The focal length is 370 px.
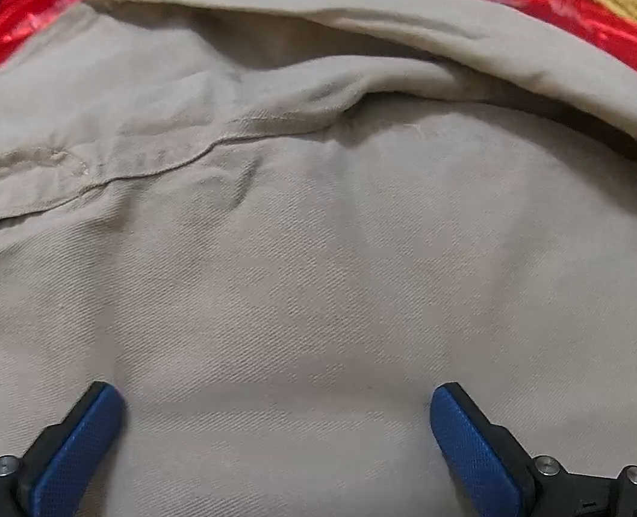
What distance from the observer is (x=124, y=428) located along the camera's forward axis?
0.087 m

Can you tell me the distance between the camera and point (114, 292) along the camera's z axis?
0.101 m

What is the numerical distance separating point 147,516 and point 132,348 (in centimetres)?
5.0

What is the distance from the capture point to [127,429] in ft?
0.286

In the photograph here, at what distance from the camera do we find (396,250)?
115 mm

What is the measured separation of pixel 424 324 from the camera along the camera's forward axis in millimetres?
106

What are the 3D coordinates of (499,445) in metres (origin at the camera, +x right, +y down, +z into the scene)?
(0.044, 0.043, 0.073)

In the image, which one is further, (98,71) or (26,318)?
(98,71)

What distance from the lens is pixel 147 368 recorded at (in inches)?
3.73

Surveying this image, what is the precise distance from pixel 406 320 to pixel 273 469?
56 mm

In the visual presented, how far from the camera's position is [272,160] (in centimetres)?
12.6

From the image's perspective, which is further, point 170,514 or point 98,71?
point 98,71

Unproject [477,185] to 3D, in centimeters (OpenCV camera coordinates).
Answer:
(6.0, -2.8, 12.8)

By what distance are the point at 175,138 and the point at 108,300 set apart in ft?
0.224

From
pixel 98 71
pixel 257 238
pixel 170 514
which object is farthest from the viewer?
pixel 98 71

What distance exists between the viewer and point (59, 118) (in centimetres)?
14.2

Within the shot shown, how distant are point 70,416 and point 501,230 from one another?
14.3cm

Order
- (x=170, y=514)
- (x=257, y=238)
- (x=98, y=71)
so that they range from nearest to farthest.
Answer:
(x=170, y=514)
(x=257, y=238)
(x=98, y=71)

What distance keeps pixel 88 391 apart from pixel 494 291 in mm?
124

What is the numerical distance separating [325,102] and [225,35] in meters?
0.084

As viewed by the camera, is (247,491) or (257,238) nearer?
(247,491)

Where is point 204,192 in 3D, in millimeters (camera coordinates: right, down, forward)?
(-37, -22, 116)

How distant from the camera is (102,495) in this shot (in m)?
0.075
